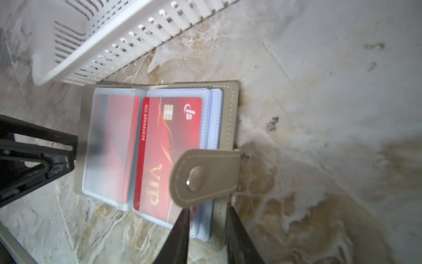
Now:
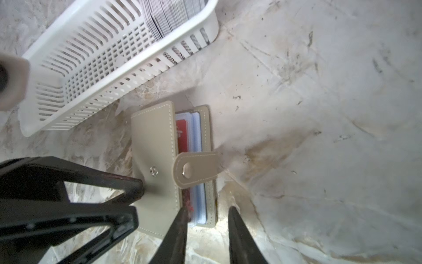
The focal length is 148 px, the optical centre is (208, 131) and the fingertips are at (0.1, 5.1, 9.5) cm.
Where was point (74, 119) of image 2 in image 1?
[95, 71]
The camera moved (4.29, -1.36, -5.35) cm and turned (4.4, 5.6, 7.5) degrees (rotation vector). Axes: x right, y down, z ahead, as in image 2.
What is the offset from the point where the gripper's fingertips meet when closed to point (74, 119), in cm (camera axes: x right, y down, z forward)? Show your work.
Match in image 1: (95, 71)
Lens distortion: small, but non-square pixels can throw off triangulation
Estimated depth ≈ 18.9 cm
Right of the camera = (x − centre x) × depth ÷ focal length = (74 − 208) × 18.9 ÷ 148 = -17.1 cm
Down from the camera = (y − centre y) × depth ÷ focal length = (119 − 131) × 18.9 ÷ 148 = -1.5 cm
Offset = (right, down, depth) − fingertips = (-17.1, -1.5, 18.9) − (0.1, 5.1, 9.5) = (-17.2, -6.6, 9.4) cm
Would the fingertips close on that exact spot? no
